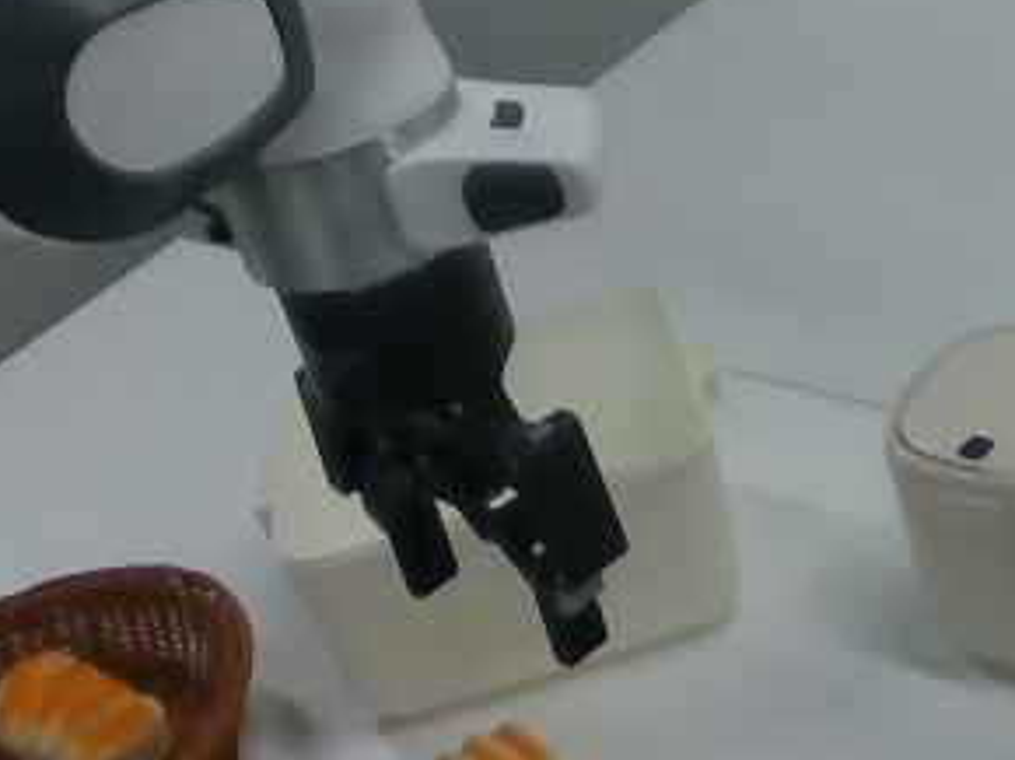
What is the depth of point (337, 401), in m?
0.74
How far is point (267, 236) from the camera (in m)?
0.70
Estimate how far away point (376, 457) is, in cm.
78.4
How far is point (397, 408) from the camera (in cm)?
73.1
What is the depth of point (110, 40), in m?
0.59
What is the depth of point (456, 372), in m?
0.73
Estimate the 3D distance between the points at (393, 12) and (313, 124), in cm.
4.5
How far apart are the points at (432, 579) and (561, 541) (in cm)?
13.1
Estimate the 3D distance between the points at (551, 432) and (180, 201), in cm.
15.7
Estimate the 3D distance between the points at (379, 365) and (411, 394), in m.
0.01
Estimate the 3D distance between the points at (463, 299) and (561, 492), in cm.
7.4
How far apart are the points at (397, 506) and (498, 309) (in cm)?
12.2
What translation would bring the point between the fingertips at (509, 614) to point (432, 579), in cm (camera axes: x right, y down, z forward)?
-3.3, -1.0, 2.7
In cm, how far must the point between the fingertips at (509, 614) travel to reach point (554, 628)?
5.3
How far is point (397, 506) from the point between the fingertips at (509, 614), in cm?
6.1
